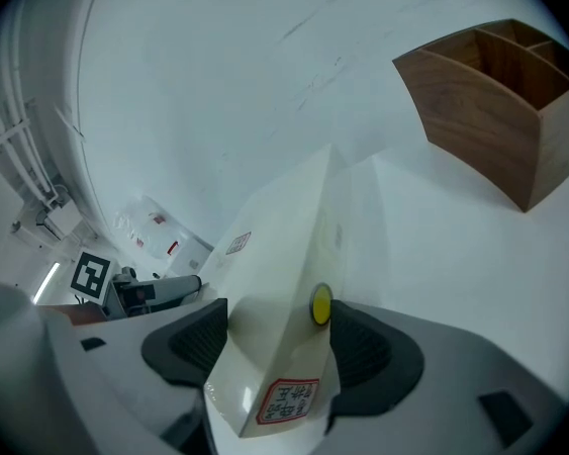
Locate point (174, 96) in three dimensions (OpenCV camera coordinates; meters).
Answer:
(-0.382, -0.465, 0.353)

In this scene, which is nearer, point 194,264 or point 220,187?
point 220,187

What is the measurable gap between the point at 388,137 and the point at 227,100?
0.489m

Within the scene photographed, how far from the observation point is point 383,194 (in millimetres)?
176

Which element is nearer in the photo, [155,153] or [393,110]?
[393,110]

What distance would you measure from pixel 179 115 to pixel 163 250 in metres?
0.870

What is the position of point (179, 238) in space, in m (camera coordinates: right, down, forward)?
(-0.764, 0.082, 0.964)

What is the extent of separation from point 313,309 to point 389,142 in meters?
0.493

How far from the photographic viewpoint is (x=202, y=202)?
28.66 inches

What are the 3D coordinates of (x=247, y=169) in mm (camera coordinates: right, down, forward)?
(-139, -218, 536)

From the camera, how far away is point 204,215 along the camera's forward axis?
2.649ft

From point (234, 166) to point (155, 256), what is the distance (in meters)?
0.907

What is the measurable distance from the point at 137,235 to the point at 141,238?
0.034 m

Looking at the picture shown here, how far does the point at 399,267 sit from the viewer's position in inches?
4.56

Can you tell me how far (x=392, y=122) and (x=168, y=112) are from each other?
75.9 cm

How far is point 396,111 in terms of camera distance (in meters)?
0.298

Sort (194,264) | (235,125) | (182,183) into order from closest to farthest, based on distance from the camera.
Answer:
1. (235,125)
2. (182,183)
3. (194,264)

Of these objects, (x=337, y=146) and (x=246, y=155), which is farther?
(x=246, y=155)

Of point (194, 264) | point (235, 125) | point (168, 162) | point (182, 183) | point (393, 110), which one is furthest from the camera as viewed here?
point (194, 264)

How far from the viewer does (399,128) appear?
1.069 feet

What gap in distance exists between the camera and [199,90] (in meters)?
0.341

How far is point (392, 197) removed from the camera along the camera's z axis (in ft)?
0.537

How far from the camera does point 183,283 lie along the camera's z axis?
0.720ft
